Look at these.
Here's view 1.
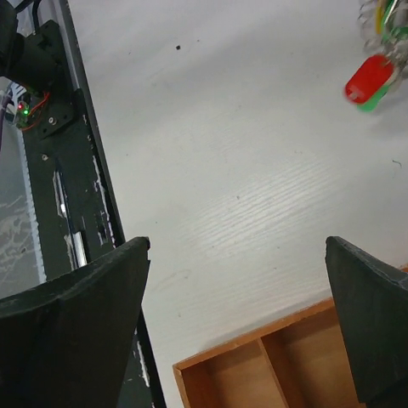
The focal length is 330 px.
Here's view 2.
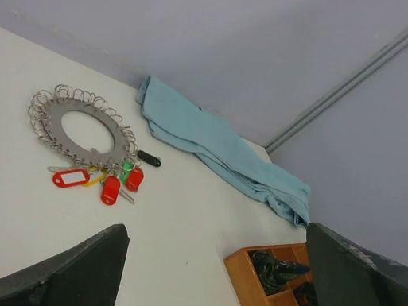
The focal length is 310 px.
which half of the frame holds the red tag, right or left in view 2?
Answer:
left
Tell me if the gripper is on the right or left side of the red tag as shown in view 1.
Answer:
left
